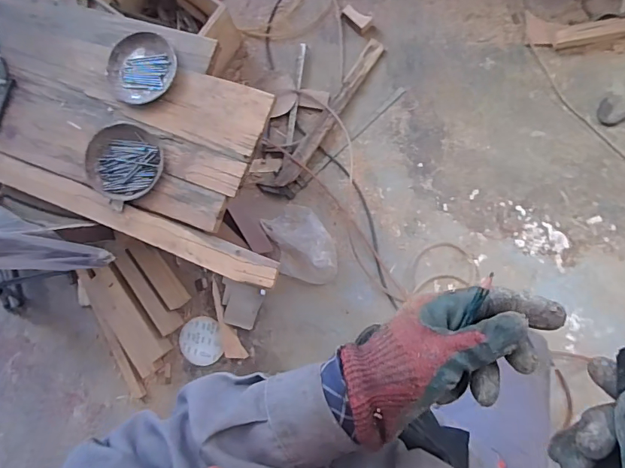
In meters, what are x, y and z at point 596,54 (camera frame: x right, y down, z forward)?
(0.928, -0.591, 1.403)

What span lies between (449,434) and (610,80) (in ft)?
4.735

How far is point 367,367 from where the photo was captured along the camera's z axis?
12.25 inches

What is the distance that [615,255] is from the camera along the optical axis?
1.366 m

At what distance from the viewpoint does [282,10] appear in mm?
1516

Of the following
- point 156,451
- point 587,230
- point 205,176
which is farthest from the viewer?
point 587,230

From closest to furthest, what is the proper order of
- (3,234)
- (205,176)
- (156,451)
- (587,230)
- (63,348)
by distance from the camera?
(156,451), (3,234), (205,176), (587,230), (63,348)

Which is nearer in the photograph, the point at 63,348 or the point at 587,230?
the point at 587,230

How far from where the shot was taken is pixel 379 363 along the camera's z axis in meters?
0.310

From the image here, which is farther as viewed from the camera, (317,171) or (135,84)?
(317,171)

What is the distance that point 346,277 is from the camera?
1459 mm

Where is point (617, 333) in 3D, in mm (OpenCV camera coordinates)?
(921, 301, 1343)

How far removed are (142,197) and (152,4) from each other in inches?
31.92

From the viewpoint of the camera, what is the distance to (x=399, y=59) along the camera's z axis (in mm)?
1466

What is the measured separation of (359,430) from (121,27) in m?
1.195

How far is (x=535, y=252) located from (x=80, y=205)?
4.487 ft

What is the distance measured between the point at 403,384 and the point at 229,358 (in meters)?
1.275

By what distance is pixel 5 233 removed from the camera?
32.65 inches

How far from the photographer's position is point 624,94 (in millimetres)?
1395

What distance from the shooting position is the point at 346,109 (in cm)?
148.4

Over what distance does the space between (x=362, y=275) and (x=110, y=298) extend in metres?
0.869

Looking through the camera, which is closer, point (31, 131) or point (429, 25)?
point (31, 131)

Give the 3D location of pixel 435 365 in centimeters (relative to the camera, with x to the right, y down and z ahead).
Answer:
(8.2, 8.9, 29.7)
